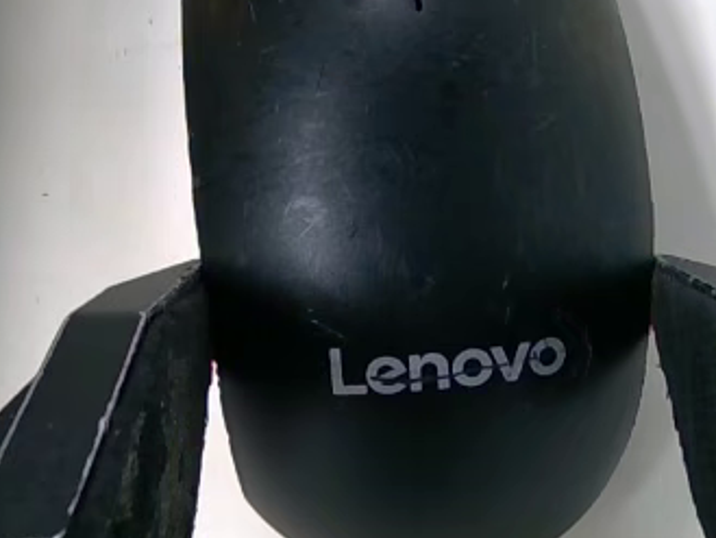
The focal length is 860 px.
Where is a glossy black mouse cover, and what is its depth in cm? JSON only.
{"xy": [423, 203], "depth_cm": 8.8}
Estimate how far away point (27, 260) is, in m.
0.126
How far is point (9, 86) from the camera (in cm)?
13.2
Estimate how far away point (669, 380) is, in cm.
9.3
